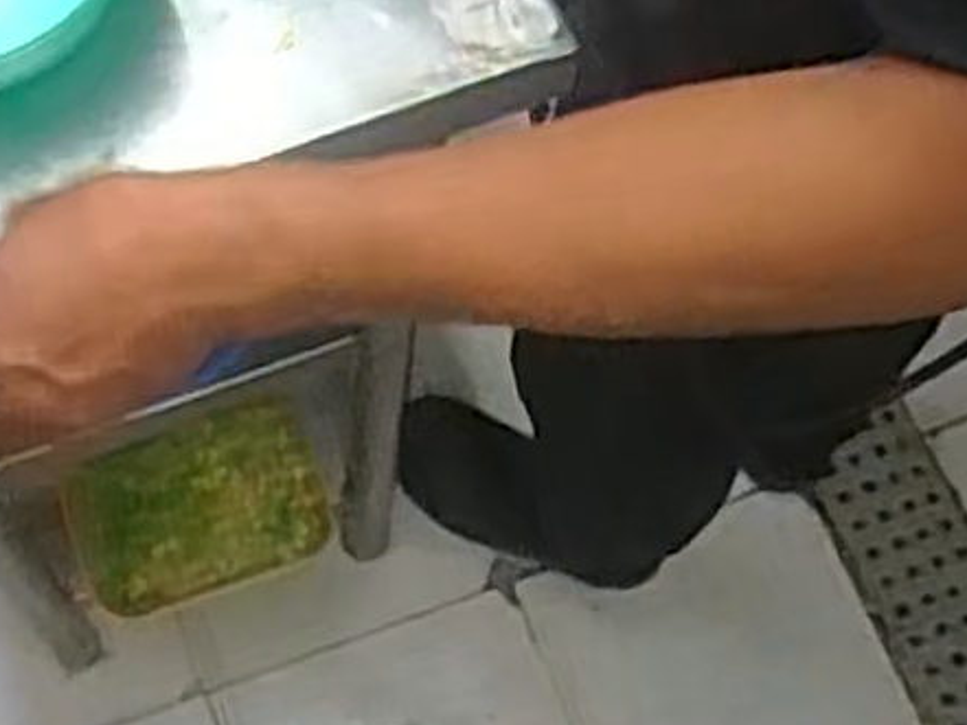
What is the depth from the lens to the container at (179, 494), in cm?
121.5
